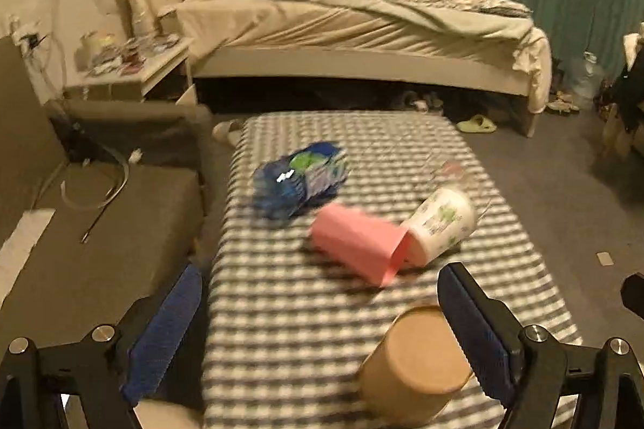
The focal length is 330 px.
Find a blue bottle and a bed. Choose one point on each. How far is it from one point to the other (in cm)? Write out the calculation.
Blue bottle: pixel (299, 178), depth ≈ 38.1 cm
Bed: pixel (358, 33), depth ≈ 135.4 cm
Gap across the image ≈ 65.7 cm
Depth gap = 135.4 - 38.1 = 97.3 cm
Distance = sqrt(gap across the image^2 + depth gap^2) = sqrt(65.7^2 + 97.3^2) = 117.4 cm
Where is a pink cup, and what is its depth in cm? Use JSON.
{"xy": [358, 240], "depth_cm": 31.7}
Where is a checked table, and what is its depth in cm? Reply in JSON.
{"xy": [310, 346], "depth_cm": 27.9}
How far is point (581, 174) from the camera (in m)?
1.36
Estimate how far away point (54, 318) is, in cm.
44.1
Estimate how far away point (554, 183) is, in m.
1.29
